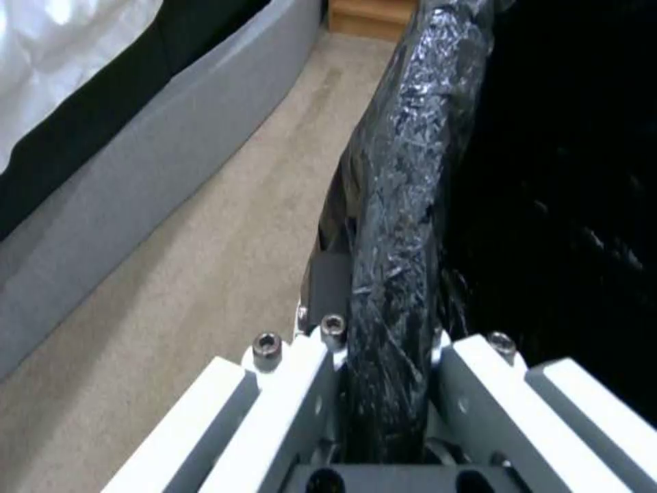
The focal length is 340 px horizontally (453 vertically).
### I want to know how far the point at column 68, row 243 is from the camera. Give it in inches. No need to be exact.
approx. 22 in

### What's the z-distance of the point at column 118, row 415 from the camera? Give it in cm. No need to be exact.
approx. 50 cm

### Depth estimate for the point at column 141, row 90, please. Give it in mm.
approx. 595 mm

